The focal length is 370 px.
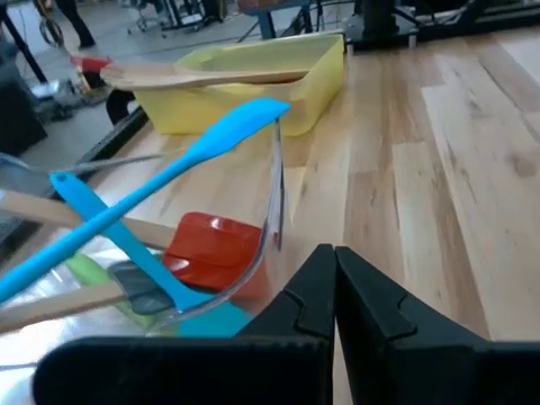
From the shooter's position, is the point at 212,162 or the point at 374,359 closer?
the point at 374,359

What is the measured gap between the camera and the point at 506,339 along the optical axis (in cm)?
18.0

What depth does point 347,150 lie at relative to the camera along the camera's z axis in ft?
1.18

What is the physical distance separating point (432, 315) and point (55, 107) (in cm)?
438.4

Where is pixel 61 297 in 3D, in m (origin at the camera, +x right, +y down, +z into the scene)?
(-0.116, 0.053, 0.211)

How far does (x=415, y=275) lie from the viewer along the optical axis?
8.88 inches

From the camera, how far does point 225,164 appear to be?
15.55 inches

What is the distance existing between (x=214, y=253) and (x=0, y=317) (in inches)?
4.50

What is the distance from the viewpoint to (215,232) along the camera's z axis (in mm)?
255

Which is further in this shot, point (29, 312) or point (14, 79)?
point (14, 79)

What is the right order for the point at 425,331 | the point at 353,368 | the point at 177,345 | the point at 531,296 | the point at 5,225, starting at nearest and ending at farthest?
the point at 177,345 → the point at 425,331 → the point at 353,368 → the point at 531,296 → the point at 5,225

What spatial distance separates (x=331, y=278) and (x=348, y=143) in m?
0.30

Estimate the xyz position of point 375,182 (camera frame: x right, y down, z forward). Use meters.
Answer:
(0.091, -0.017, 0.308)

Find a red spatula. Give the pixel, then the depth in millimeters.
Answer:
(214, 250), 247 millimeters

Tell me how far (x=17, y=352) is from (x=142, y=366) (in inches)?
11.51

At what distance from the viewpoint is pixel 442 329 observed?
0.06 m

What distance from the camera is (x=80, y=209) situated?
0.26m

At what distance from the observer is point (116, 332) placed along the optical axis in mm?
253
